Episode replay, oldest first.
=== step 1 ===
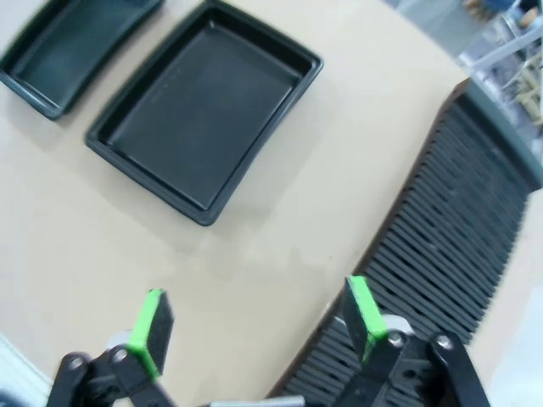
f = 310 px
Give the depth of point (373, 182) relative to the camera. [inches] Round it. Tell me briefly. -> Looks like 12 inches.
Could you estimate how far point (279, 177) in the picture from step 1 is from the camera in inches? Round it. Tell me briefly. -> About 11 inches.
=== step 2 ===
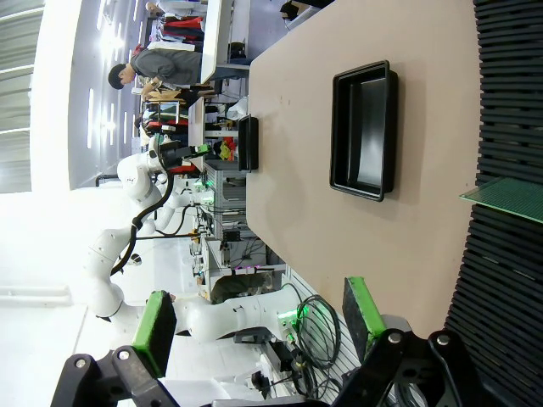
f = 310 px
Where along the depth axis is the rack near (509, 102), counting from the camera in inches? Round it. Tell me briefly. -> Roughly 8 inches.
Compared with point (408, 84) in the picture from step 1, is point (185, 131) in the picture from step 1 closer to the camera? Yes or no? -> yes
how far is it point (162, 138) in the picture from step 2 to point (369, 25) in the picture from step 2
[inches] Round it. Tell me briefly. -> approx 32 inches
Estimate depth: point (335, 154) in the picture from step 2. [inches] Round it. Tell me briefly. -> Close to 19 inches.
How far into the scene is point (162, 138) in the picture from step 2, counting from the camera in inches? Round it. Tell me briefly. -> Roughly 40 inches.
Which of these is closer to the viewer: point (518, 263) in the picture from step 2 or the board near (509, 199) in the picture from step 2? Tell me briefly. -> The board near (509, 199) in the picture from step 2, by the look of it.
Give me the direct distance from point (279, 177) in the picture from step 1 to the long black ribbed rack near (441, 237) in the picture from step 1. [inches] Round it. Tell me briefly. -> Just about 7 inches.
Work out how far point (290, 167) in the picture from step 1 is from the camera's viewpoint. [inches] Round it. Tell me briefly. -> I'd estimate 11 inches.
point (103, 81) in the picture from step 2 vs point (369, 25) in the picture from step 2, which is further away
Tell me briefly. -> Point (103, 81) in the picture from step 2, it's more distant.
